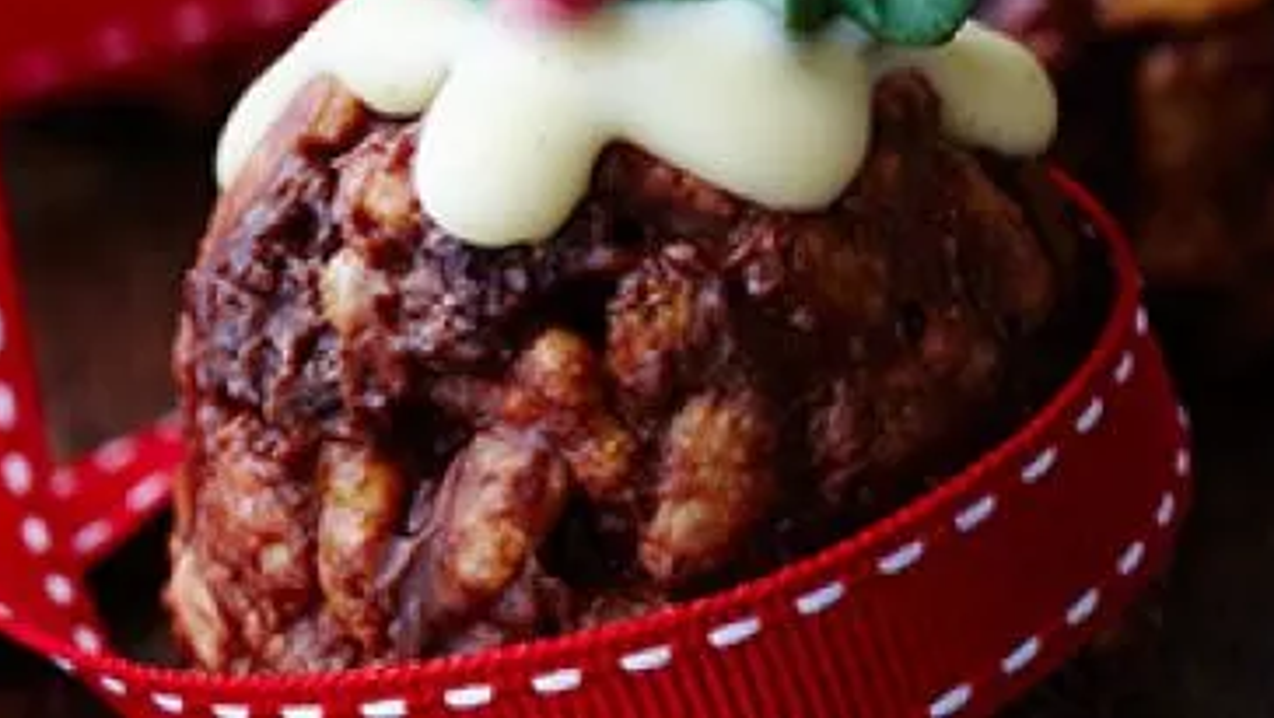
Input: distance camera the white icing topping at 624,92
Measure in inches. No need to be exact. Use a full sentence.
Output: Seen from the camera, the white icing topping at 624,92 lies at a depth of 10 inches.
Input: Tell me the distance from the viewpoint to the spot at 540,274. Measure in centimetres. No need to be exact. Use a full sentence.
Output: The spot at 540,274 appears at a camera distance of 25 centimetres.
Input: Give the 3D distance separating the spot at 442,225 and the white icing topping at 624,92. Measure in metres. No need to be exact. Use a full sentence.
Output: Measured in 3D, the distance from the spot at 442,225 to the white icing topping at 624,92 is 0.01 metres.
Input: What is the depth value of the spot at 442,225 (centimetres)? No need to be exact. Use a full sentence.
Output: From the lens, the spot at 442,225 is about 25 centimetres away.
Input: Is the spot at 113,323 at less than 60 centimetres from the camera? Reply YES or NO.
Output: YES.
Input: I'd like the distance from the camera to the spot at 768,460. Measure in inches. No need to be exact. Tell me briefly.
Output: The spot at 768,460 is at a depth of 10 inches.
